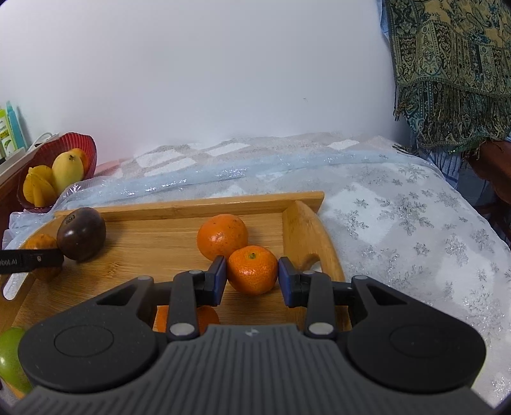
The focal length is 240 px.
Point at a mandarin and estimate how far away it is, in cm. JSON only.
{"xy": [252, 267], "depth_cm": 13.7}
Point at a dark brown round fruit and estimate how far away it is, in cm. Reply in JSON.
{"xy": [82, 232], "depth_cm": 20.1}
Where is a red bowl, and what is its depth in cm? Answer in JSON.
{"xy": [68, 141], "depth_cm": 44.1}
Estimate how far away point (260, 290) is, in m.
0.138
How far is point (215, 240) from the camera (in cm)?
18.3
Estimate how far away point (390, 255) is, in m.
0.190
